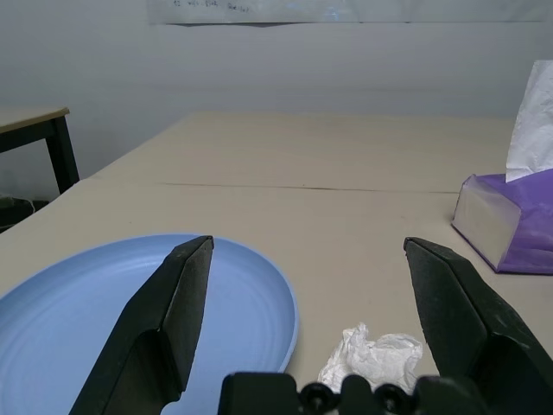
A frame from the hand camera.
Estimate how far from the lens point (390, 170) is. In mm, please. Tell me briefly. 540 mm.
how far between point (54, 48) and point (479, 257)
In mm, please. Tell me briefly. About 1672 mm, straight-line.
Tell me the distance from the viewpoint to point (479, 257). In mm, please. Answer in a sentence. I'd estimate 316 mm.
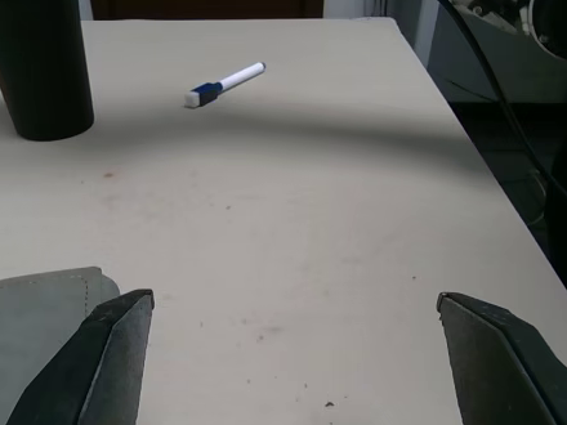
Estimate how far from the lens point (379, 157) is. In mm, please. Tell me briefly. 349 mm.
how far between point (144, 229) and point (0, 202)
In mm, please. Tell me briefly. About 99 mm, straight-line.
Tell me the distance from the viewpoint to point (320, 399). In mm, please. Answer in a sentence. I'd estimate 185 mm.
